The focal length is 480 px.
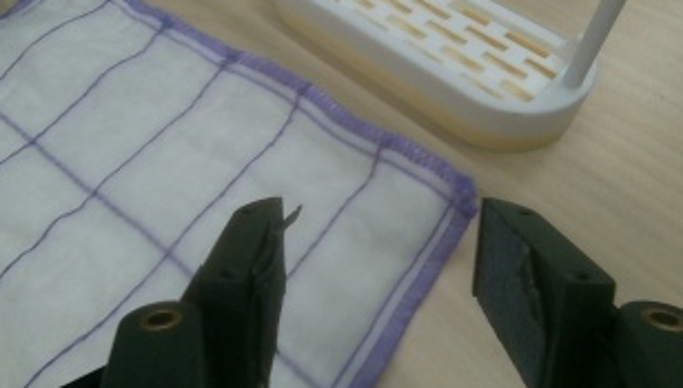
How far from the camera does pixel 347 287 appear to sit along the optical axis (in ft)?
0.576

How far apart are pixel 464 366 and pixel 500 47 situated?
0.457ft

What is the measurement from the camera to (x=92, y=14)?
0.257 m

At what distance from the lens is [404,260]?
0.180m

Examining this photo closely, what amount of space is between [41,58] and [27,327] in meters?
0.142

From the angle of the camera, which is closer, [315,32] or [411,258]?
[411,258]

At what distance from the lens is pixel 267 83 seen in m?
0.227

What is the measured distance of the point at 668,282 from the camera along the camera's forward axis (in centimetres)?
17.2

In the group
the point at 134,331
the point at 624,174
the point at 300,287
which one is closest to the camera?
the point at 134,331

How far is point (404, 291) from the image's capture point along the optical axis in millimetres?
174

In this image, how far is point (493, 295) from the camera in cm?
9.3

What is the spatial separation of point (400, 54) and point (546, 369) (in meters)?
0.155

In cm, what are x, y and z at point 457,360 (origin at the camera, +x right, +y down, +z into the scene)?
(3.9, 5.6, 16.1)

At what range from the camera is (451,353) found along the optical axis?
162 mm

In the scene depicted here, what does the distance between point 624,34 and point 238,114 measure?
0.624 ft

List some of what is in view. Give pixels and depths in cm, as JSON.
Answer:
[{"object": "rack", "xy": [422, 29], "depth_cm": 22.4}, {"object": "cloth", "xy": [67, 191], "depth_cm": 20.0}]

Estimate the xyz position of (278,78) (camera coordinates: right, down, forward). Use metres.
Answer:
(-0.030, -0.054, 0.228)

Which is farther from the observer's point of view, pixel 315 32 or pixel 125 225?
pixel 315 32
